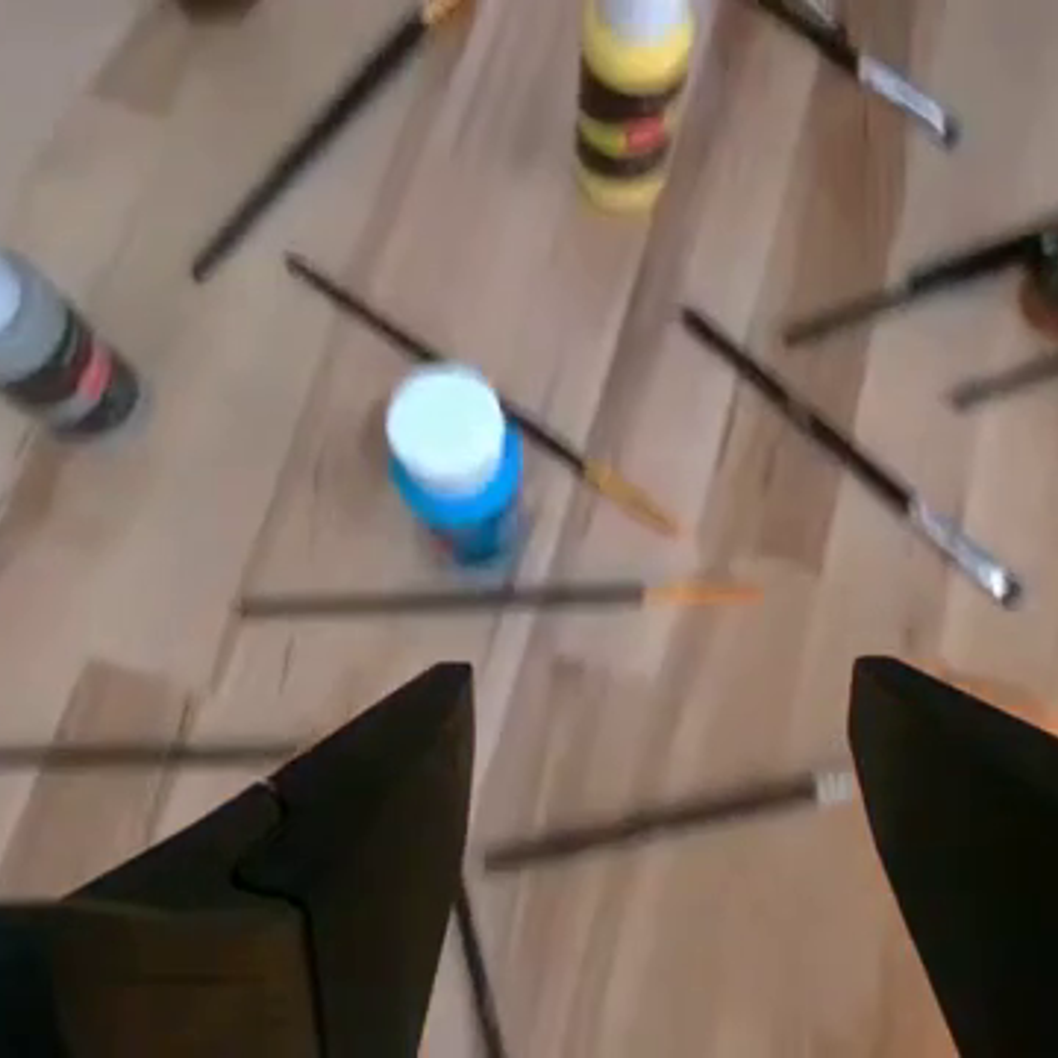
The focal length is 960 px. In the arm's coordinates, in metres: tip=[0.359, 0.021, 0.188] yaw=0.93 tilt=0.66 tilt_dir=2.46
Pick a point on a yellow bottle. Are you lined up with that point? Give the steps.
Yellow bottle: at (659, 54)
Going straight down, the gripper lands at: (602, 779)
Gap right in the image ~ 0.013 m
Gap up in the image ~ 0.200 m
Image right, in the arm's axes = (cos(yaw), sin(yaw)) = (cos(0.93), sin(0.93)) = (0.598, 0.802)
Image up, in the arm's axes = (-sin(yaw), cos(yaw)) = (-0.802, 0.598)
Move = gap right * image right + gap up * image up = 0.013 * (0.598, 0.802) + 0.200 * (-0.802, 0.598) = (-0.153, 0.130) m
Goal = tip + move = (0.359, 0.021) + (-0.153, 0.130) = (0.206, 0.151) m
Distance to move = sqrt((-0.153)**2 + 0.130**2) = 0.201 m
Lined up (within 0.02 m)? 0.201 >= 0.02, so no
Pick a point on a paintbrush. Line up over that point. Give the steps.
Paintbrush: at (977, 562)
Going straight down, the gripper lands at: (602, 779)
Gap right in the image ~ 0.125 m
Gap up in the image ~ 0.071 m
Image right, in the arm's axes = (cos(yaw), sin(yaw)) = (cos(0.93), sin(0.93)) = (0.598, 0.802)
Image up, in the arm's axes = (-sin(yaw), cos(yaw)) = (-0.802, 0.598)
Move = gap right * image right + gap up * image up = 0.125 * (0.598, 0.802) + 0.071 * (-0.802, 0.598) = (0.018, 0.143) m
Goal = tip + move = (0.359, 0.021) + (0.018, 0.143) = (0.377, 0.164) m
Distance to move = sqrt(0.018**2 + 0.143**2) = 0.144 m
Already lined up (within 0.02 m)? 0.144 >= 0.02, so no
